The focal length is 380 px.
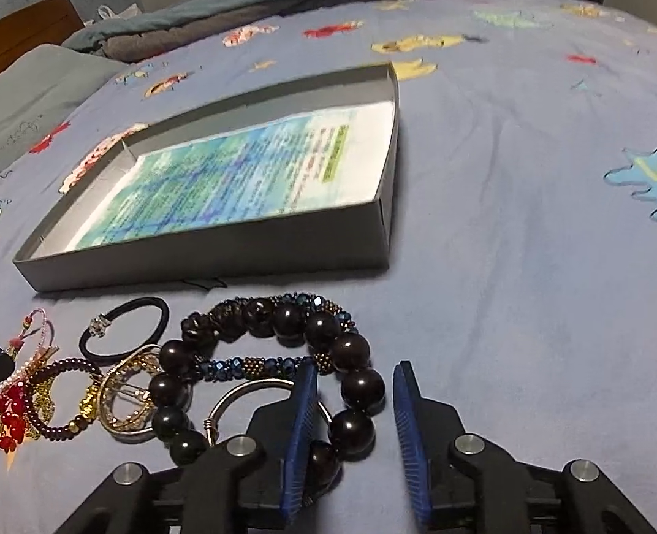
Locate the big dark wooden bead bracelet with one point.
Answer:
(289, 369)

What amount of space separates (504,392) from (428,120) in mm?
207

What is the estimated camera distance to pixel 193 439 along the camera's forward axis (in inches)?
4.41

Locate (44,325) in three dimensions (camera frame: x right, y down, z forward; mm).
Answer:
(-202, 38, 209)

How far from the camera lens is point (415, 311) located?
144 mm

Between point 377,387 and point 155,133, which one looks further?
point 155,133

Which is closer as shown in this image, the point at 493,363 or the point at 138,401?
the point at 493,363

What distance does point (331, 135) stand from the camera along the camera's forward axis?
26.8 cm

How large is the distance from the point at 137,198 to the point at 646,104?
45.9 cm

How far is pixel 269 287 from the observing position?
17.2cm

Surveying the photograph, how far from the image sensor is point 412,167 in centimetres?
21.4

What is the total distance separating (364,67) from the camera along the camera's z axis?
0.894 ft

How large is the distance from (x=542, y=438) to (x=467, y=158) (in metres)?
0.164

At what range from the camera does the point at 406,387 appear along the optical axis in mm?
102

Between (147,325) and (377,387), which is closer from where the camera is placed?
(377,387)

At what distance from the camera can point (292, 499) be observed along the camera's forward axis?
6.3cm

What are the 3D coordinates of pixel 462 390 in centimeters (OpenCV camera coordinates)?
(4.4, 4.1, 11.5)

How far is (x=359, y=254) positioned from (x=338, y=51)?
1.464 ft
